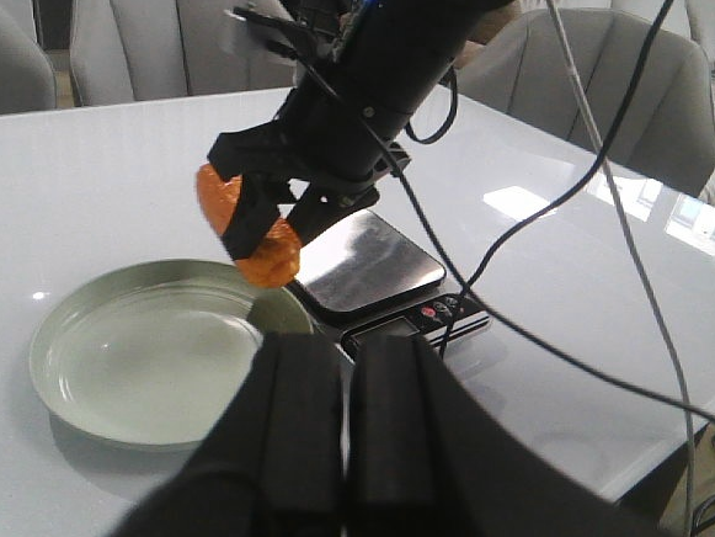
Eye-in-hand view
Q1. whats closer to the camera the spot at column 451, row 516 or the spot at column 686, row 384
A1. the spot at column 451, row 516

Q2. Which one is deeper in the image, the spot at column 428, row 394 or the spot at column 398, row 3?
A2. the spot at column 398, row 3

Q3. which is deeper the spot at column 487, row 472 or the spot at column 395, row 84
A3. the spot at column 395, row 84

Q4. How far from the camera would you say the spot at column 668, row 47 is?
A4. 102 cm

